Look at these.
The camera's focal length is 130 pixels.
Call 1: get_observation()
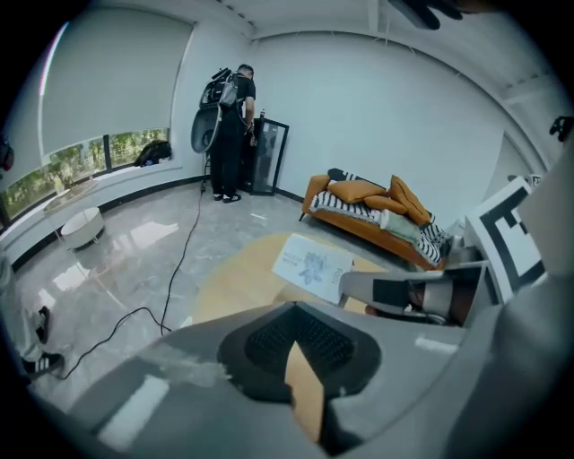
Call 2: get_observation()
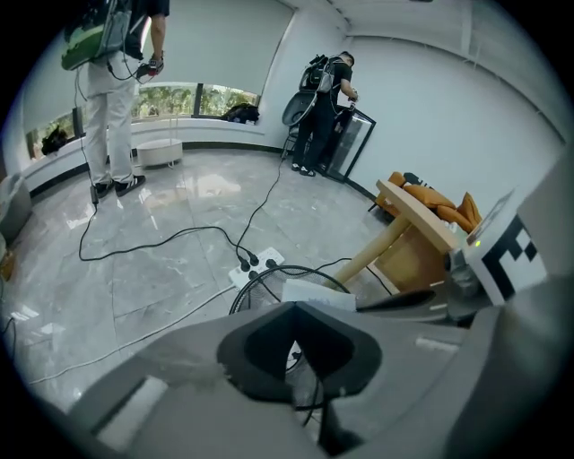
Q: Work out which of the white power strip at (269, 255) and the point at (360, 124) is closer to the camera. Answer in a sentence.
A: The closer one is the white power strip at (269, 255).
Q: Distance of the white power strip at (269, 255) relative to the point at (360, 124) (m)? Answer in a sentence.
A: They're about 2.02 meters apart.
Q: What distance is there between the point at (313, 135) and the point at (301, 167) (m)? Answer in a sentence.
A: It's about 0.39 meters.
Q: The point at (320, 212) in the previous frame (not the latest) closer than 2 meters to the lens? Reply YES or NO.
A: YES.
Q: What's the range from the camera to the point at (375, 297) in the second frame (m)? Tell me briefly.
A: Roughly 0.58 meters from the viewpoint.
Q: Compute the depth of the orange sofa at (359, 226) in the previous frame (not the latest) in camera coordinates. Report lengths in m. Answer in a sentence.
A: I'd say 1.19 meters.
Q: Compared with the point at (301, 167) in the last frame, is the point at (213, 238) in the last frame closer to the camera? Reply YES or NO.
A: YES.
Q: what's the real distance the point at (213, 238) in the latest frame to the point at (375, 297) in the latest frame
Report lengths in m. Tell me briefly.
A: Close to 0.82 meters.
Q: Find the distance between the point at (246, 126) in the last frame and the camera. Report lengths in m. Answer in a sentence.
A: It's about 1.55 meters away.
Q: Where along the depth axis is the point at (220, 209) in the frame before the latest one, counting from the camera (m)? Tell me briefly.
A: About 1.34 meters from the camera.
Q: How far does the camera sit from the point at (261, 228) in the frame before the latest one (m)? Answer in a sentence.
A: That's 1.23 meters.
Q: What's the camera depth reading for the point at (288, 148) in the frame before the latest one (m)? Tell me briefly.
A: 1.75 meters.
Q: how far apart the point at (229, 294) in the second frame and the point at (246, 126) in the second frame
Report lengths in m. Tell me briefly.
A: About 2.12 meters.
